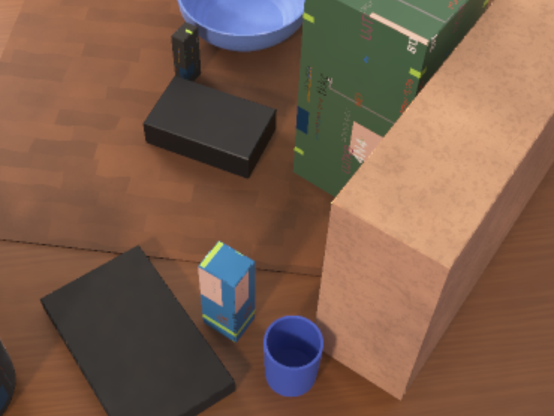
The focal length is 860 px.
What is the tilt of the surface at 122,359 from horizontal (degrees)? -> 0°
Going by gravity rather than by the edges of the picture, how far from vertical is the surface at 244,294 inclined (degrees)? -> 0°
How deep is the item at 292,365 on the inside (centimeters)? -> 4.2 cm
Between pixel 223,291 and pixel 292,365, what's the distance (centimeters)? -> 7.8 cm
